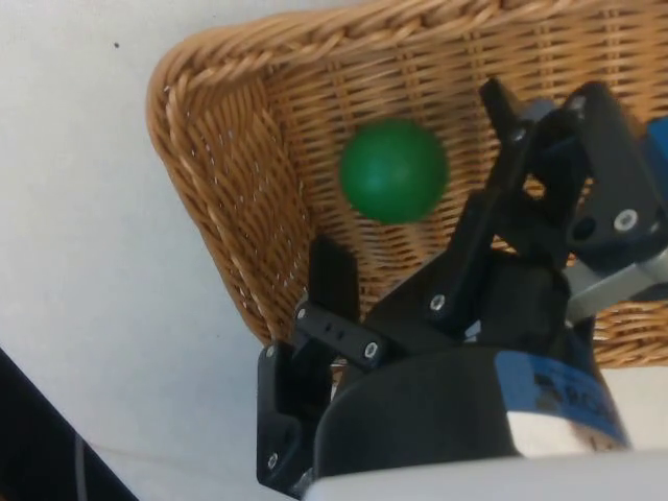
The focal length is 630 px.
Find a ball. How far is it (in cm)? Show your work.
Location: (395, 170)
Edge pixels: (348, 141), (438, 201)
Size in the image = sqrt((438 - 348)**2 + (201 - 141)**2) = 108 px
Physical size ~ 4.5 cm
Depth = focal length * physical size / size in the image = 630 * 4.5 / 108 = 26.2 cm
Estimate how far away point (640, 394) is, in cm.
39.9
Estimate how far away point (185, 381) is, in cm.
43.5
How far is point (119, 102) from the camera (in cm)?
29.5
